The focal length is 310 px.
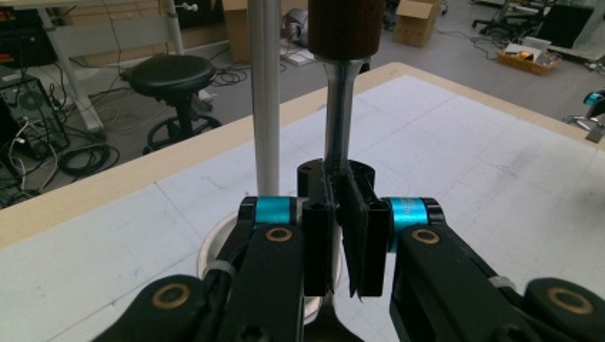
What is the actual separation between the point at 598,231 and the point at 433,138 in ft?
0.797

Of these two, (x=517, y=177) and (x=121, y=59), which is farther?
(x=121, y=59)

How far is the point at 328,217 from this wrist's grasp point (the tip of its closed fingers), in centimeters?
3.5

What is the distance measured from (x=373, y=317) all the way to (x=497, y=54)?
11.721 ft

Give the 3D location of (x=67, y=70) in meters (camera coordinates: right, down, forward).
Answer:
(-1.231, -0.526, 1.615)

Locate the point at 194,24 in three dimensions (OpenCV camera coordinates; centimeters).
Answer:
(-88.9, -121.5, 256.6)

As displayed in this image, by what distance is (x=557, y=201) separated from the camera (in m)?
0.424

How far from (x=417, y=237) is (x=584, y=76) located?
3907mm

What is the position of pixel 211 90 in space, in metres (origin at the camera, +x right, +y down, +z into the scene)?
(-0.601, -0.537, 2.077)

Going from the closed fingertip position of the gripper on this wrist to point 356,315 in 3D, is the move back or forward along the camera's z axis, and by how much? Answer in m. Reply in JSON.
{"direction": "forward", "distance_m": 0.167}

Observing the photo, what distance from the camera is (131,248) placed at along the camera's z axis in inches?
12.50

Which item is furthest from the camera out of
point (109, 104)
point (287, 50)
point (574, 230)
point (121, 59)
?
point (287, 50)

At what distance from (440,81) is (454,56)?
9.043ft

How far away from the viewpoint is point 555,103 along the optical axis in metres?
2.330

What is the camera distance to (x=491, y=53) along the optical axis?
10.522 feet

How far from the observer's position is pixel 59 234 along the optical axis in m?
0.325

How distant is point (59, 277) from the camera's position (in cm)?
28.7

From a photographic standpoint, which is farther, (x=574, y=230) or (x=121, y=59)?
(x=121, y=59)

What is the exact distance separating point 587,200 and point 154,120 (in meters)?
1.811

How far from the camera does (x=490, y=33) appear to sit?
370.8 cm

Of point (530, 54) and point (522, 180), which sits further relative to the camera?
point (530, 54)

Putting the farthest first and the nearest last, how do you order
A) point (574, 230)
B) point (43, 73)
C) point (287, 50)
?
point (287, 50)
point (43, 73)
point (574, 230)

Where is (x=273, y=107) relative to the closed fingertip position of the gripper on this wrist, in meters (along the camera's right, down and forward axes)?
(-0.029, -0.048, 0.089)

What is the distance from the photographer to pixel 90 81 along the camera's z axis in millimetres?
2049

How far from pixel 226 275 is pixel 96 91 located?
7.674 feet

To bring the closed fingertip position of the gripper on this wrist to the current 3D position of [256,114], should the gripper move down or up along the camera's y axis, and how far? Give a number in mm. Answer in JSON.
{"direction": "up", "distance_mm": 44}

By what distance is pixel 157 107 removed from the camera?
1.850 m
